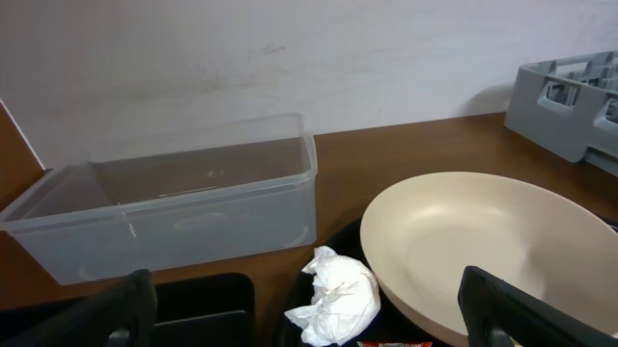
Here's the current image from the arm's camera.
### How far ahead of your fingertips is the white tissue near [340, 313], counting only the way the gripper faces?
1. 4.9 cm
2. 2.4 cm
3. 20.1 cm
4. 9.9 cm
4

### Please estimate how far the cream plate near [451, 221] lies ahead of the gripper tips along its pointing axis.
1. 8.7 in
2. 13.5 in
1

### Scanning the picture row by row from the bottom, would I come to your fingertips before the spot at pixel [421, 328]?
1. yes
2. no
2

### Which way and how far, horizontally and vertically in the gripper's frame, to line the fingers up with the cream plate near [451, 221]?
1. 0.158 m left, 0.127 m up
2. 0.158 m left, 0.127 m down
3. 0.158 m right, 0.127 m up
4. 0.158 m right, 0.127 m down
4

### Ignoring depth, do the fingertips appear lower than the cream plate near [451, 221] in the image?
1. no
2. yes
2

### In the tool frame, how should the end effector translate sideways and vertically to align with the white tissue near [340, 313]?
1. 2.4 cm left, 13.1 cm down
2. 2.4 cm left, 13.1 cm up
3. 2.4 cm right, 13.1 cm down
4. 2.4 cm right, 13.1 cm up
3

